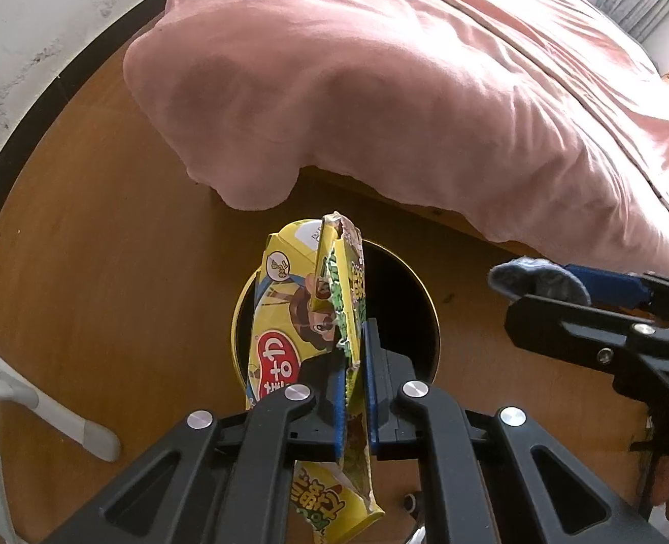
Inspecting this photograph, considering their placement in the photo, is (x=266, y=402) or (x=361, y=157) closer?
(x=266, y=402)

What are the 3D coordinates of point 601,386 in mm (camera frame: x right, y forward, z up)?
(952, 765, -437)

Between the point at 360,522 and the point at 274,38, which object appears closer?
the point at 360,522

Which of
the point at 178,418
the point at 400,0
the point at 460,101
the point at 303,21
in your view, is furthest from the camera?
the point at 178,418

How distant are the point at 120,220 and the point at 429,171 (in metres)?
0.590

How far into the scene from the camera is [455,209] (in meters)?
0.402

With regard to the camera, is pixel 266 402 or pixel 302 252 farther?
pixel 302 252

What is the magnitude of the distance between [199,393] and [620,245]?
77.1 cm

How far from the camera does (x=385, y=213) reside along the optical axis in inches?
27.43

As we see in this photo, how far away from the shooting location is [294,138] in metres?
0.268

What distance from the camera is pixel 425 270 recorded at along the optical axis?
0.681m

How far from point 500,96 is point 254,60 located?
23.0 cm

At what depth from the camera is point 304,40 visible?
0.199 meters

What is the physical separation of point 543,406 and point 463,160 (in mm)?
766

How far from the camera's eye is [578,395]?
0.723 m

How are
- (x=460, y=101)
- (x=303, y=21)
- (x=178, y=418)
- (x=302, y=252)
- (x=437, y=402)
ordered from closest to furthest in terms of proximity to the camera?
1. (x=437, y=402)
2. (x=302, y=252)
3. (x=303, y=21)
4. (x=460, y=101)
5. (x=178, y=418)

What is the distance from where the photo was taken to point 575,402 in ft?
2.331

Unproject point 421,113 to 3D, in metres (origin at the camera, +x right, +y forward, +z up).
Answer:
(0.075, 0.240, 0.139)

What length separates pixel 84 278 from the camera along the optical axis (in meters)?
0.479

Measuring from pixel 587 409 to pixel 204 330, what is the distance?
3.783 feet

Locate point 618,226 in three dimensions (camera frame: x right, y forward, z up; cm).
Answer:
(44.0, 33.2, 6.3)

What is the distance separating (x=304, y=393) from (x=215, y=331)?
0.501 metres

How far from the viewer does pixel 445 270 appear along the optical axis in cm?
69.7
